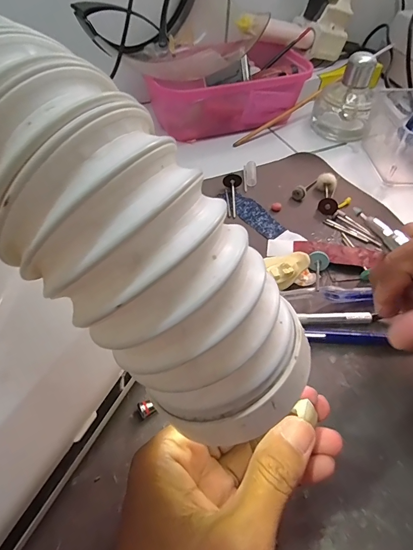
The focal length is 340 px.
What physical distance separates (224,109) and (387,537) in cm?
38.4

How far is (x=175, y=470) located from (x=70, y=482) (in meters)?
0.077

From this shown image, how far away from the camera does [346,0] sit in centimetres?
43.5

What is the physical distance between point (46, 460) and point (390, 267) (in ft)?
0.591

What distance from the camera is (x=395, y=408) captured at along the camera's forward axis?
0.210m

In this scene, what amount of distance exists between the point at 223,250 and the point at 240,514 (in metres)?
0.097

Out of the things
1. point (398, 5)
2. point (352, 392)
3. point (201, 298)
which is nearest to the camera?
point (201, 298)

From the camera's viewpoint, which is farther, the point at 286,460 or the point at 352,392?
the point at 352,392

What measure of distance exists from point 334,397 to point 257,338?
144 millimetres

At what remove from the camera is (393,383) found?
219 millimetres

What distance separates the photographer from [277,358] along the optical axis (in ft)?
0.347

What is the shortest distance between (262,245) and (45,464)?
218 millimetres

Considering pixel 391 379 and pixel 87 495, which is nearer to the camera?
pixel 87 495

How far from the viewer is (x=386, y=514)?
17.6 centimetres

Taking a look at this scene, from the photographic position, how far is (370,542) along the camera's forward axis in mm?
168

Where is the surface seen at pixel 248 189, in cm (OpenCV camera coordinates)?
(4.3, -8.7, 34.2)

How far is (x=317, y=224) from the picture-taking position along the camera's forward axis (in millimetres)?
311

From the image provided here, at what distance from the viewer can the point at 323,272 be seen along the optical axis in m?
0.276

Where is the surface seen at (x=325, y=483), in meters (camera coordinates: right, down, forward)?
(0.064, 0.113, 0.182)

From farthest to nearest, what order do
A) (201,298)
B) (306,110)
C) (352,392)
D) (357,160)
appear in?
(306,110) > (357,160) > (352,392) > (201,298)

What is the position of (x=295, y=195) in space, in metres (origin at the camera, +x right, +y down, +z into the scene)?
(0.088, -0.079, 0.329)

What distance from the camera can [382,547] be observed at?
0.168m
